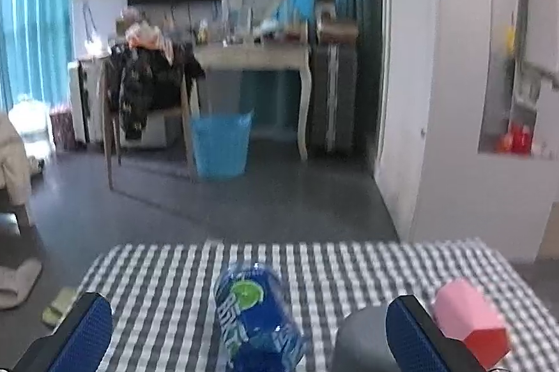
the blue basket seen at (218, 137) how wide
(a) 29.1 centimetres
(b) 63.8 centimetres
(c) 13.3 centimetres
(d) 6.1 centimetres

(a)

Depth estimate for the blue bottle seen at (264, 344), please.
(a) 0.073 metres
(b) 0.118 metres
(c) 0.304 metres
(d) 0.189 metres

(c)

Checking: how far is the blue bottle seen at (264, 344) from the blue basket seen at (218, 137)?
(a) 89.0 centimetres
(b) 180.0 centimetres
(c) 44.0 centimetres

(b)

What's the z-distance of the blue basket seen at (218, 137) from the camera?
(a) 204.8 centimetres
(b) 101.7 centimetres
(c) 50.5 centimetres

(a)

